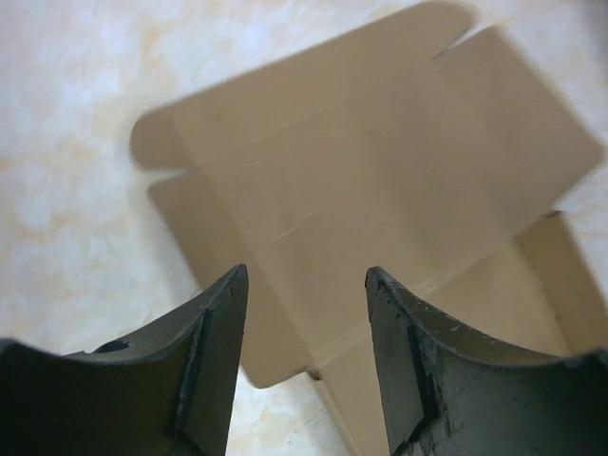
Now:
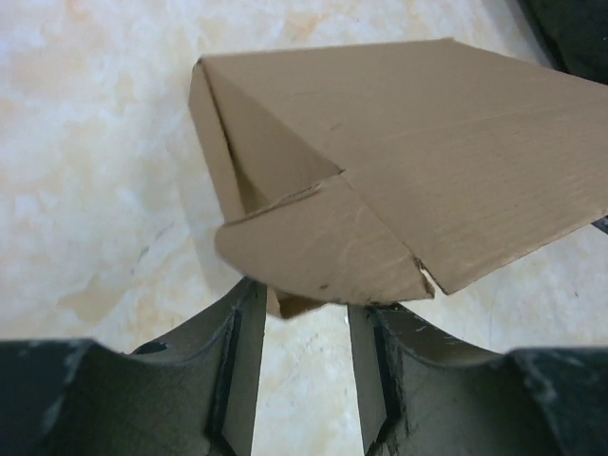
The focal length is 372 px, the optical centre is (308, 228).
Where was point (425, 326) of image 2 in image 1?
on the gripper
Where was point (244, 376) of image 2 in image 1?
on the gripper
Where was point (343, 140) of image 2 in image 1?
hidden
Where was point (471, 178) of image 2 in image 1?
hidden
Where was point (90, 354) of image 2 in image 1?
on the gripper
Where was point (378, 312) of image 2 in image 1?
on the gripper
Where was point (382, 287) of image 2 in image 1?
moved
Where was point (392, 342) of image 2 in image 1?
on the gripper
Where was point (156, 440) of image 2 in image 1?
on the gripper
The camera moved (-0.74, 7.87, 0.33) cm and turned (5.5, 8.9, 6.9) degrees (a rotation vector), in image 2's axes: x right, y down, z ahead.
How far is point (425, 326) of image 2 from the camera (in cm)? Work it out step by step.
Same point in image 1: it moves with the camera, so can't triangulate
Depth ≈ 8.9 cm
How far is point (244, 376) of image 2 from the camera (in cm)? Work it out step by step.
Same point in image 1: it moves with the camera, so can't triangulate
Depth ≈ 9.7 cm
